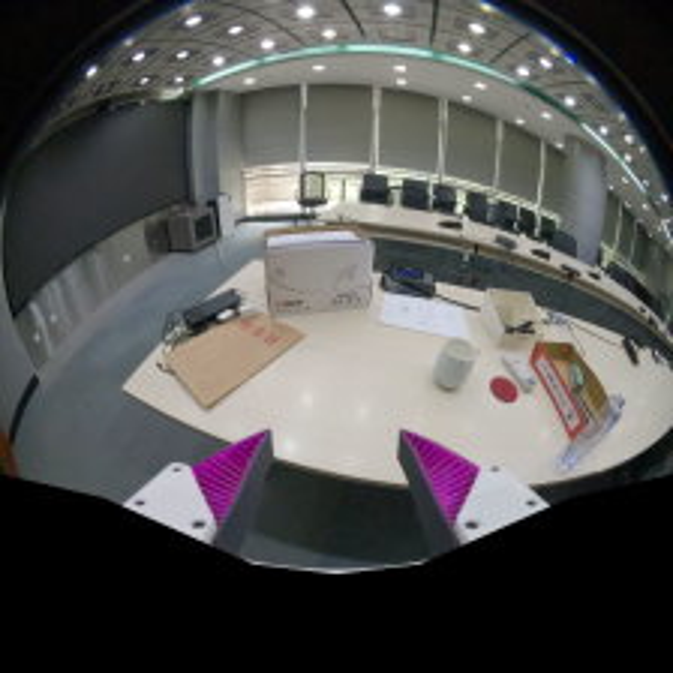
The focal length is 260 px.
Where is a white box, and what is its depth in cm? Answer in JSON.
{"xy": [319, 271], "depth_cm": 73.6}
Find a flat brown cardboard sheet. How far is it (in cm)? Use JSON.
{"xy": [229, 356], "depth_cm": 64.5}
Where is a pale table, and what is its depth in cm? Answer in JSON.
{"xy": [338, 392], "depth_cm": 57.6}
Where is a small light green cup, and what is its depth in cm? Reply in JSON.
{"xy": [455, 365], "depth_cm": 53.2}
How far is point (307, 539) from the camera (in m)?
0.862
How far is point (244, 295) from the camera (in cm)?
84.8
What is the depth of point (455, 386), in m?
0.563
